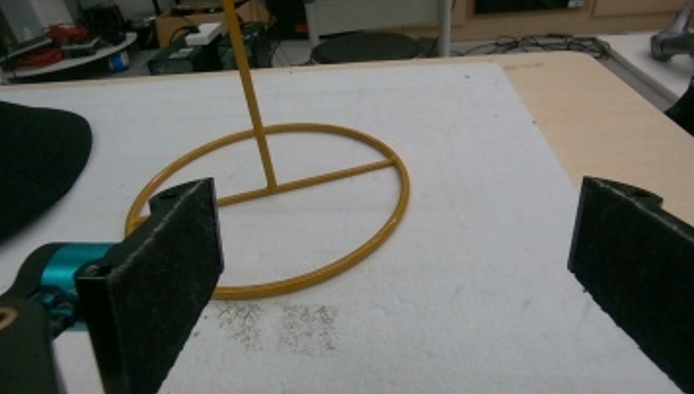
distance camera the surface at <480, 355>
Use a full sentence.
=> The estimated depth of the surface at <480, 355> from the camera is 15.2 cm.
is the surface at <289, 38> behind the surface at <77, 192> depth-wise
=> Yes
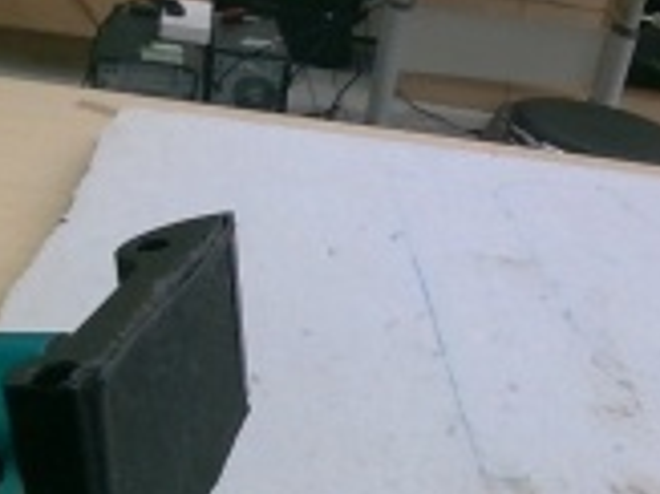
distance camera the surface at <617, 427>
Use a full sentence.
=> The estimated depth of the surface at <617, 427> from the camera is 26.5 cm.
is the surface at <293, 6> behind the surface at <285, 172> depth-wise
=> Yes
